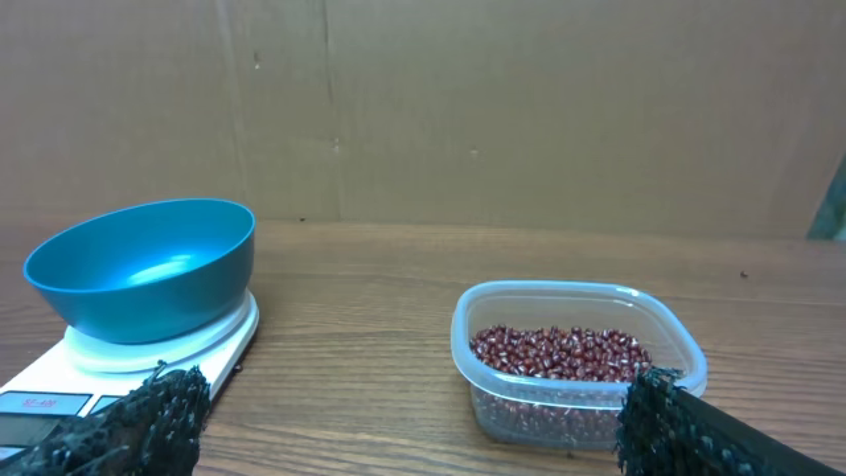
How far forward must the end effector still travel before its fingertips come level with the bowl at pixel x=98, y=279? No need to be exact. 26 centimeters
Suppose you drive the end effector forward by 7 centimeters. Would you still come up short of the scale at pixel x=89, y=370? yes
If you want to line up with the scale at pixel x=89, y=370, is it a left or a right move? left
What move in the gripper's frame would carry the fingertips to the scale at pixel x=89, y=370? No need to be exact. 25 centimeters to the left, 15 centimeters down, 18 centimeters forward
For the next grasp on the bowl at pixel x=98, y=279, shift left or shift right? left
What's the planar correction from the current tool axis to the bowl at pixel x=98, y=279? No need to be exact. 29 centimeters to the left, 12 centimeters down
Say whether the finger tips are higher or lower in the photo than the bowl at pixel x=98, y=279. lower
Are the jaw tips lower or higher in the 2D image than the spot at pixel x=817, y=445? higher
